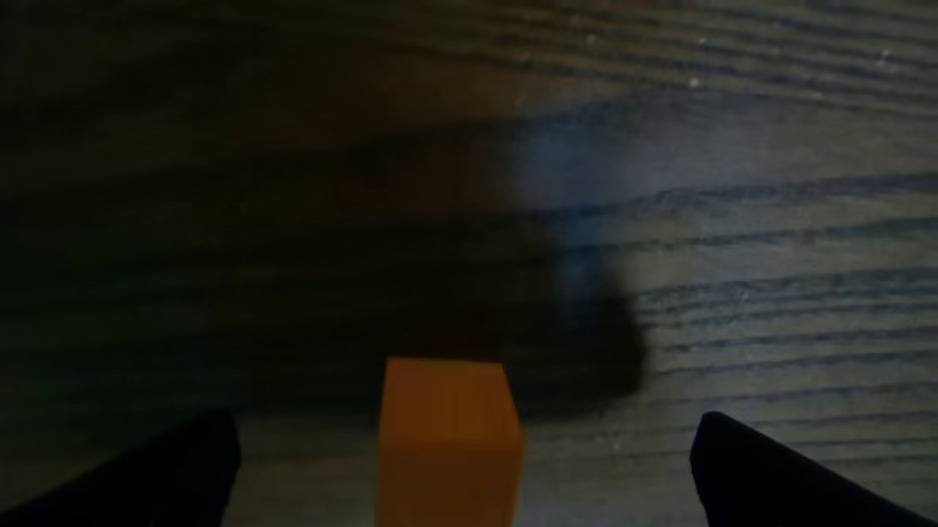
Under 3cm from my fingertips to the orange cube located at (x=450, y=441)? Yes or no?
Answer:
yes
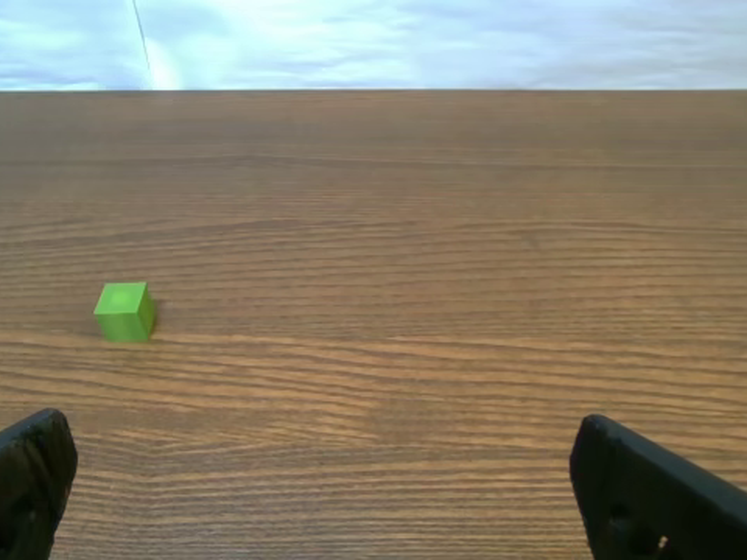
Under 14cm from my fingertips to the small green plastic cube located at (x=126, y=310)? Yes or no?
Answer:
no
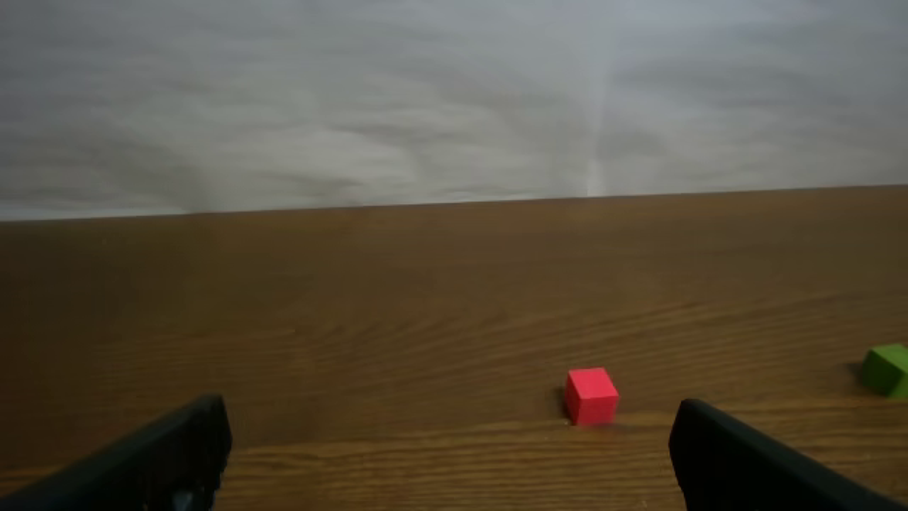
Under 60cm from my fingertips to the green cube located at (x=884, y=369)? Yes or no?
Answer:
yes
